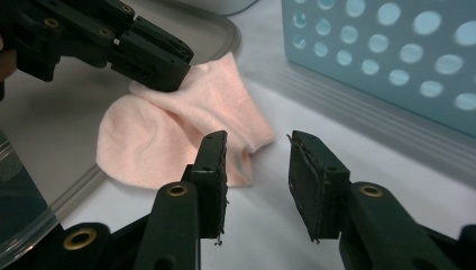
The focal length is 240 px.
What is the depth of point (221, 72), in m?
0.153
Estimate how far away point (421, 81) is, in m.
0.118
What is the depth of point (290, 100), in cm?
15.7
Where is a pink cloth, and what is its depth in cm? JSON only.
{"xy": [156, 124], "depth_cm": 14.5}
